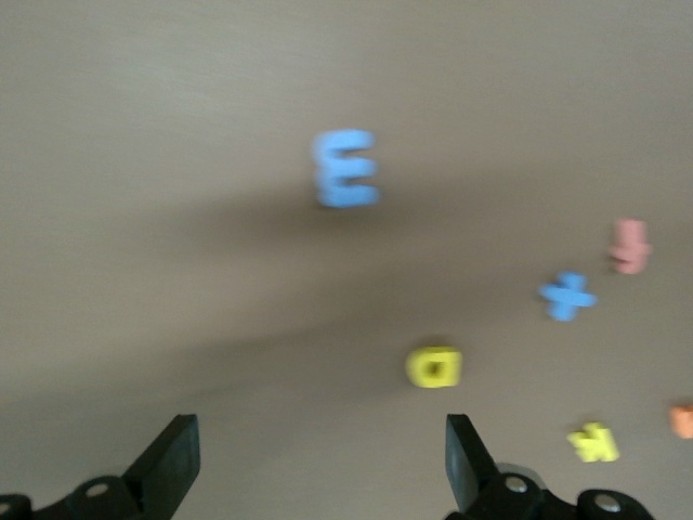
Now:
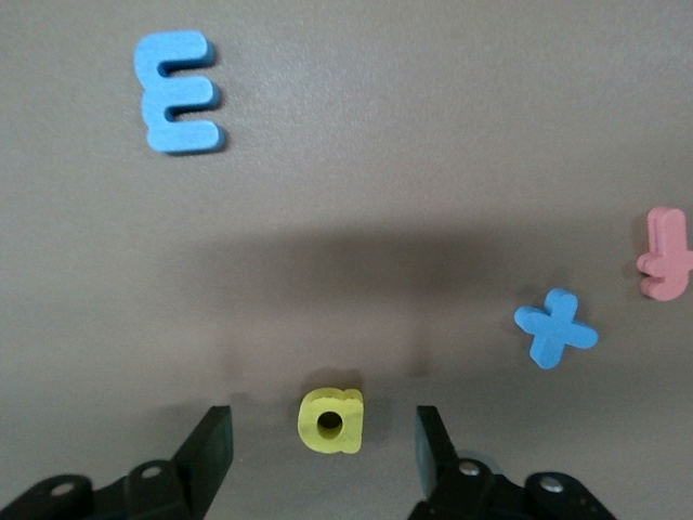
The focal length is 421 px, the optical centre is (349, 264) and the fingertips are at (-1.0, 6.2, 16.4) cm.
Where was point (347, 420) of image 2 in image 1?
[445, 365]
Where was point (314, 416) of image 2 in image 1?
[421, 365]
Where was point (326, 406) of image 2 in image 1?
[429, 358]
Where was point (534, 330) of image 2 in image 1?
[552, 298]
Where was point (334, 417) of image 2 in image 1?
[435, 364]
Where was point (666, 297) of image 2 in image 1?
[631, 271]
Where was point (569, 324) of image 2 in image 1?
[574, 292]
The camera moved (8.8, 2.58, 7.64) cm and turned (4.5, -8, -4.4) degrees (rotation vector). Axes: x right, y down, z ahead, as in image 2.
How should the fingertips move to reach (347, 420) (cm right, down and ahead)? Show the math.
In image 1: (445, 365)
Lens distortion: small
With the camera's turn undone = (445, 365) rotated by (-4.5, 8, 4.4) degrees = (502, 416)
Parallax in x = 502 - 347 = 155 px
Pixels from centre = 502 - 349 = 153 px
Depth = (focal length · move right - pixels from centre · move ahead) / parallax = (421 · 8.8 - 153 · 7.64) / 155 = (3704.8 - 1168.92) / 155 = 2535.88 / 155 = 16.4 cm
Right of the camera = (x - centre x) · depth / focal length = (347 - 349) · 16.4 / 421 = -0.1 cm
Down from the camera = (y - centre y) · depth / focal length = (420 - 264) · 16.4 / 421 = 6.1 cm
Offset = (right, down, depth) - fingertips = (-0.1, 6.1, 16.4) - (-1.0, 6.2, 16.4) = (0.9, -0.1, 0.0) cm
Between the fingers? yes
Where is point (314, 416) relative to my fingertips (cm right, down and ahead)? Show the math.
In image 1: (421, 365)
Lens distortion: small
With the camera's turn undone = (421, 365) rotated by (-4.5, 8, 4.4) degrees = (476, 413)
Parallax in x = 476 - 314 = 162 px
Pixels from centre = 476 - 349 = 127 px
Depth = (focal length · move right - pixels from centre · move ahead) / parallax = (421 · 8.8 - 127 · 7.64) / 162 = (3704.8 - 970.28) / 162 = 2734.52 / 162 = 16.9 cm
Right of the camera = (x - centre x) · depth / focal length = (314 - 349) · 16.9 / 421 = -1.4 cm
Down from the camera = (y - centre y) · depth / focal length = (416 - 264) · 16.9 / 421 = 6.1 cm
Offset = (right, down, depth) - fingertips = (-1.4, 6.1, 16.9) - (-1.0, 6.2, 16.4) = (-0.4, -0.1, 0.5) cm
Between the fingers? yes
